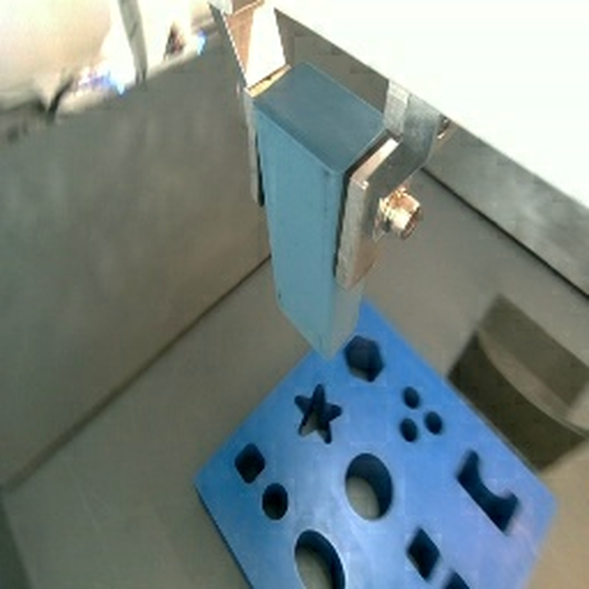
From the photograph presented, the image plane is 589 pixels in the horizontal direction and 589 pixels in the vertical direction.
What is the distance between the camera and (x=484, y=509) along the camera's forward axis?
33.3 cm

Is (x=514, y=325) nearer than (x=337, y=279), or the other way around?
(x=337, y=279)

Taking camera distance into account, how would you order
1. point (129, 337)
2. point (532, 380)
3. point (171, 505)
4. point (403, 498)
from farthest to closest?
point (532, 380) → point (129, 337) → point (171, 505) → point (403, 498)

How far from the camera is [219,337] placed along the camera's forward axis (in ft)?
1.415

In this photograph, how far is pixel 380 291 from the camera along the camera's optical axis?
48.0cm

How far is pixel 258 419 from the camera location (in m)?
0.334

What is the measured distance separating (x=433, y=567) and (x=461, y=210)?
420 millimetres

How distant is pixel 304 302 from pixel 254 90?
7.6 centimetres

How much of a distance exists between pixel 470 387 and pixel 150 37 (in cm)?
54.6

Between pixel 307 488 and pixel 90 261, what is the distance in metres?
0.271

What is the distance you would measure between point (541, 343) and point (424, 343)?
0.447ft

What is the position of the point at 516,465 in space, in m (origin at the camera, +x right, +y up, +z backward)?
(0.210, -0.116, -0.327)

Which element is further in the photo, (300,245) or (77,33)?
(77,33)

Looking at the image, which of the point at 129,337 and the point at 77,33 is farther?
the point at 77,33

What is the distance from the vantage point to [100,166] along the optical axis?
36.6 cm

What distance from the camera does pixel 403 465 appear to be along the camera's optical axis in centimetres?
32.2

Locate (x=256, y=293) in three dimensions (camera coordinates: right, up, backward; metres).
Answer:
(-0.040, 0.004, -0.466)

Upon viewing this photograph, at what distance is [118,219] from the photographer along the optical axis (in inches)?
14.92

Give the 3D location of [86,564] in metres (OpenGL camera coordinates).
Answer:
(-0.177, -0.176, -0.313)

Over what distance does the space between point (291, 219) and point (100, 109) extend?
1.029 ft

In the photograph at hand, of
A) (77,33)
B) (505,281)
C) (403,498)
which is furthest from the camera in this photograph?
(77,33)

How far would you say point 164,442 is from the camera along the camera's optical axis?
1.206 ft

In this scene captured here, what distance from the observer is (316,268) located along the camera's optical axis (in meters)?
0.150
